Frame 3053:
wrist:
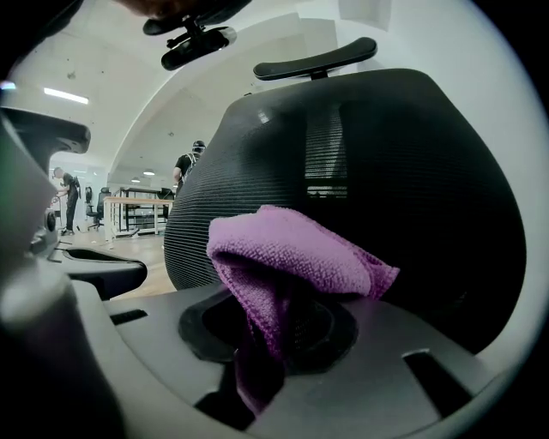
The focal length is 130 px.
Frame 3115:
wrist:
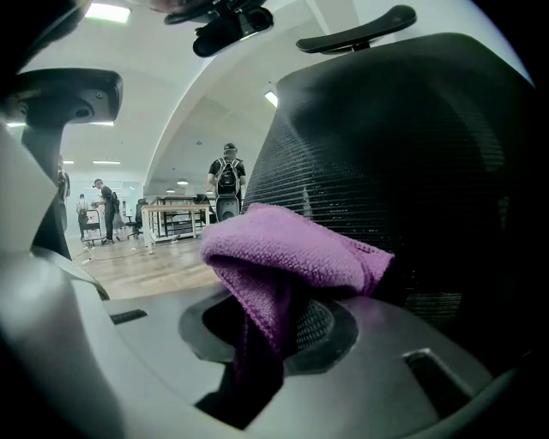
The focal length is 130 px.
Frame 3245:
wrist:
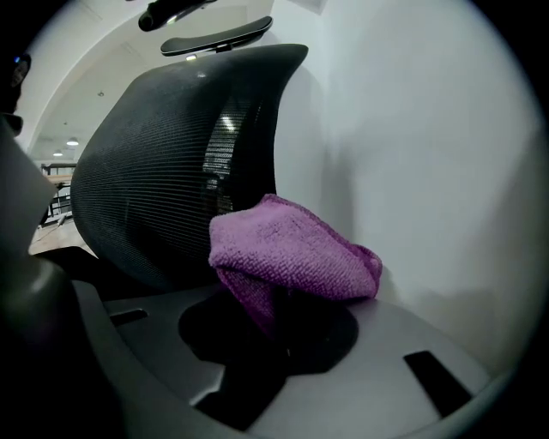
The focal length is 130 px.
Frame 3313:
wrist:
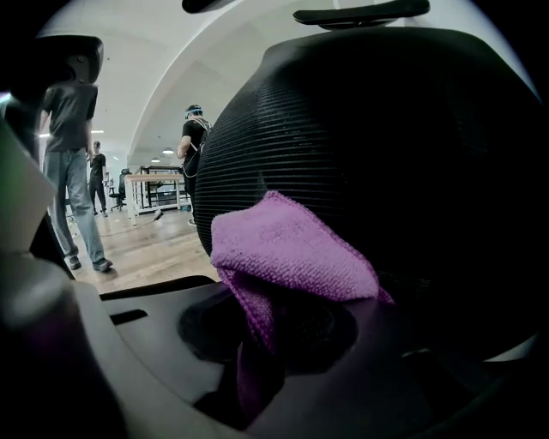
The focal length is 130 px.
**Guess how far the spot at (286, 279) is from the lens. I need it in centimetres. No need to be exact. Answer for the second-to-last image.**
5 cm

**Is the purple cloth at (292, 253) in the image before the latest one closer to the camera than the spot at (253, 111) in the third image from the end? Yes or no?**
yes

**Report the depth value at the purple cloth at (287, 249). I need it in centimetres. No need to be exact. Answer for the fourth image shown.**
6 cm

